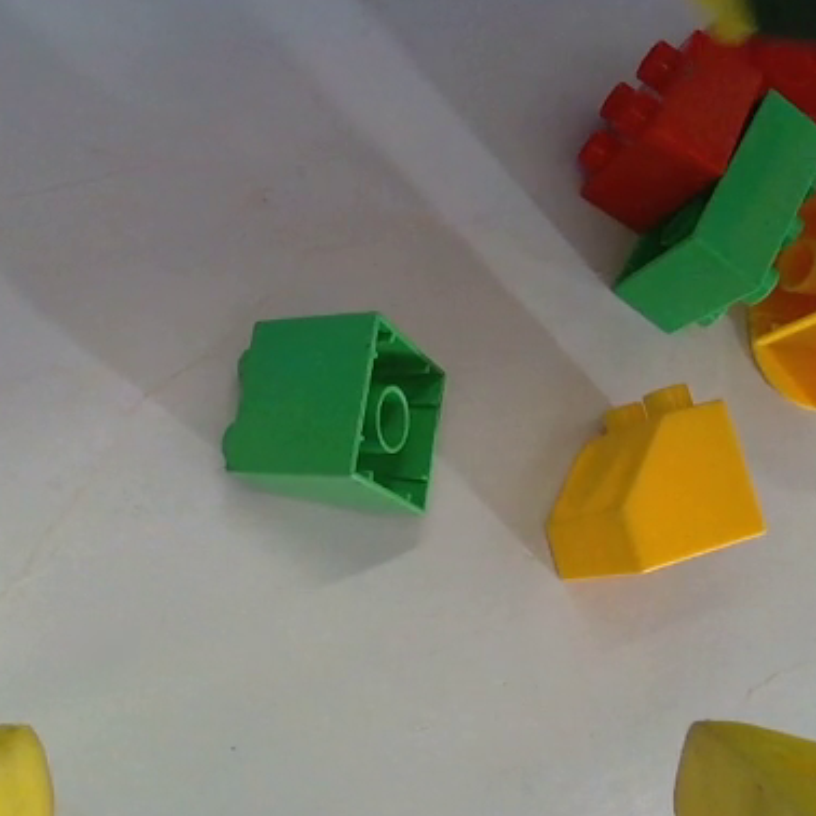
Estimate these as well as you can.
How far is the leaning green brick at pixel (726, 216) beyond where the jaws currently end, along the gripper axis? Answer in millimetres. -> ~118 millimetres.
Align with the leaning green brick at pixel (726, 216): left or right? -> Right.
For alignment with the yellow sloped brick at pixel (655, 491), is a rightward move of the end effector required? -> Yep.
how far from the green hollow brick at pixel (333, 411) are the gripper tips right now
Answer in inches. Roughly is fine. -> ~3 inches.
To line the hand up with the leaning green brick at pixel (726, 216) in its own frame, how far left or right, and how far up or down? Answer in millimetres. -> Right: 79 millimetres / up: 39 millimetres.
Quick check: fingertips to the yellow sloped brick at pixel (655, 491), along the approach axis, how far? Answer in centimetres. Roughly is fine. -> ~8 centimetres.
